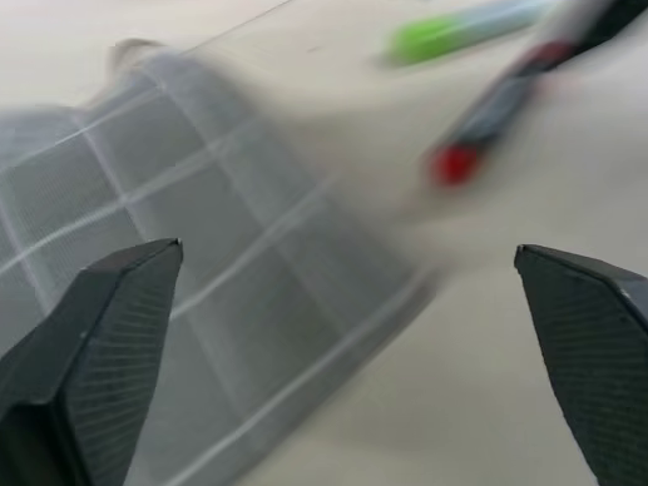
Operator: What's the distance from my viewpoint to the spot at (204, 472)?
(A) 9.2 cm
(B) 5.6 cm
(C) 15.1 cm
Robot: (C) 15.1 cm
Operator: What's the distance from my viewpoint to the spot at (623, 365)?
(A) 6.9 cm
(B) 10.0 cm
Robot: (A) 6.9 cm
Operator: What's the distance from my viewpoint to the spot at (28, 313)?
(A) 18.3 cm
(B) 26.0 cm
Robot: (A) 18.3 cm
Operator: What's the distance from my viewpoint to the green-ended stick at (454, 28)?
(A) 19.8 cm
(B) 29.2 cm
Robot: (B) 29.2 cm
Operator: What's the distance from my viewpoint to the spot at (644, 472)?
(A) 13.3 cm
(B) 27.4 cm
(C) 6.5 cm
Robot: (C) 6.5 cm
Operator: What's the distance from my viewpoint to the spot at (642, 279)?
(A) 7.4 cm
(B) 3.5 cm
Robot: (A) 7.4 cm
